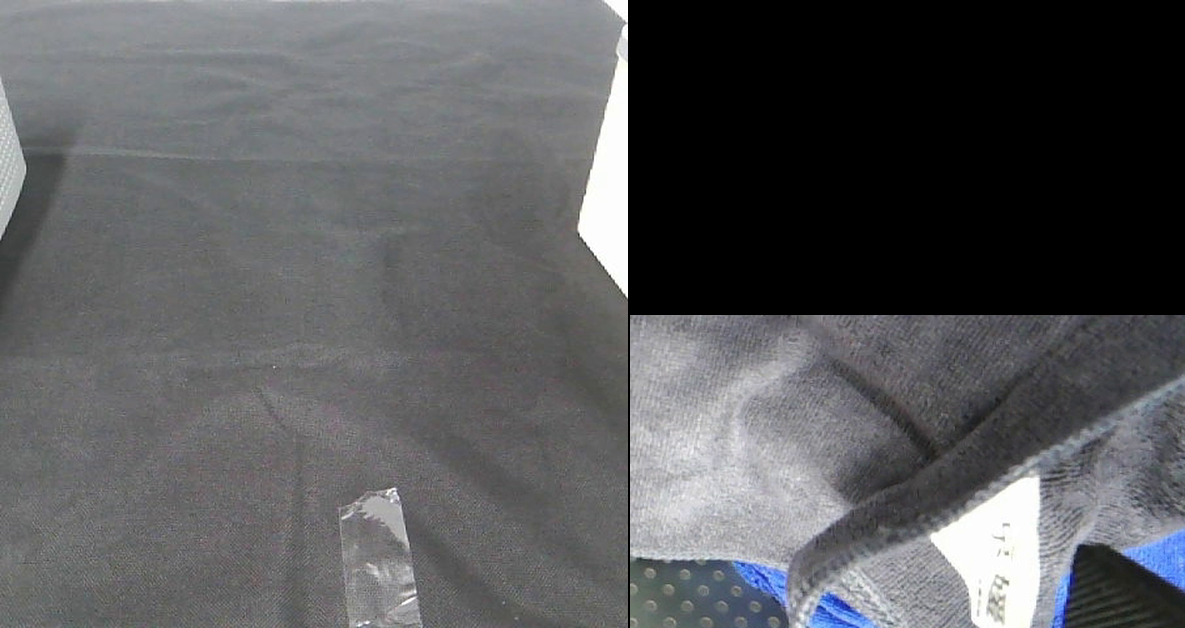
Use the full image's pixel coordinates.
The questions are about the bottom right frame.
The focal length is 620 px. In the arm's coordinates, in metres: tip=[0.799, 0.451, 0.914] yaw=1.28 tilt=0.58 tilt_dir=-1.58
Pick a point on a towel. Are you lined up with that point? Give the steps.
Towel: at (806, 344)
Where the gripper would land: (855, 558)
Gap right in the image ≈ -0.042 m
Gap up in the image ≈ 0.023 m
Image right, in the arm's axes = (cos(yaw), sin(yaw)) = (cos(1.28), sin(1.28)) = (0.287, 0.958)
Image up, in the arm's axes = (-sin(yaw), cos(yaw)) = (-0.958, 0.287)
Move = gap right * image right + gap up * image up = -0.042 * (0.287, 0.958) + 0.023 * (-0.958, 0.287) = (-0.034, -0.034) m
New position = tip + move = (0.799, 0.451) + (-0.034, -0.034) = (0.765, 0.417) m
Length of the move = sqrt((-0.034)^2 + (-0.034)^2) = 0.048 m
Lined up (within 0.02 m)? 0.048 >= 0.02, so no
